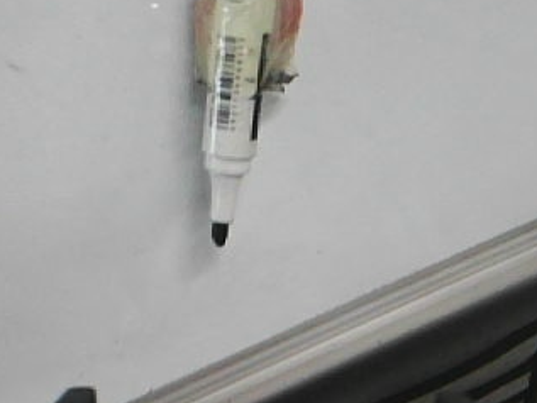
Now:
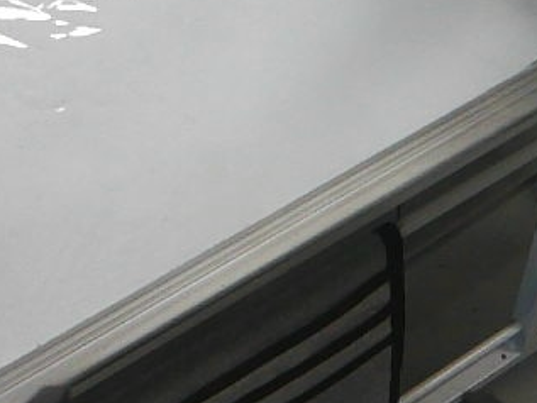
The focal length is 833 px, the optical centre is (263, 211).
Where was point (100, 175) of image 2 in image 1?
[252, 190]
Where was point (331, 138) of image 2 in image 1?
[536, 170]
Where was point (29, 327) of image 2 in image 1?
[144, 366]
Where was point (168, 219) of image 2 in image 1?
[325, 251]
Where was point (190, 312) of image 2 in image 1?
[336, 367]
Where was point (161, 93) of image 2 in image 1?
[339, 96]
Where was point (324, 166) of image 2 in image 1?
[522, 205]
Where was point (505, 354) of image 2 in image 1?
out of view
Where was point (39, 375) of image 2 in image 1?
out of view
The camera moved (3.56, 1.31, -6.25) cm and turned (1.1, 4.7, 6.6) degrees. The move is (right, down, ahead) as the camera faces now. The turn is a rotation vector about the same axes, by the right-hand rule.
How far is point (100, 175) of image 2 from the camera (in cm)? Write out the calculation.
Match in image 1: (252, 190)
Lens distortion: small
With the camera's turn undone = (252, 190) rotated by (-1.1, -4.7, -6.6) degrees = (182, 211)
Disparity in x = 182 − 100 = 82 px
Pixels from centre = 182 − 263 = -81 px
Depth = (focal length × move right − pixels from centre × move ahead) / disparity = (833 × 3.56 − (-81) × (-6.25)) / 82 = (2965.48 − 506.25) / 82 = 2459.23 / 82 = 30.0 cm
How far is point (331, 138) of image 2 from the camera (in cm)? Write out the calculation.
Match in image 1: (536, 170)
Lens distortion: small
With the camera's turn undone = (536, 170) rotated by (-1.1, -4.7, -6.6) degrees = (457, 160)
Disparity in x = 457 − 331 = 126 px
Pixels from centre = 457 − 263 = 194 px
Depth = (focal length × move right − pixels from centre × move ahead) / disparity = (833 × 3.56 − 194 × (-6.25)) / 126 = (2965.48 − (-1212.5)) / 126 = 4177.98 / 126 = 33.2 cm
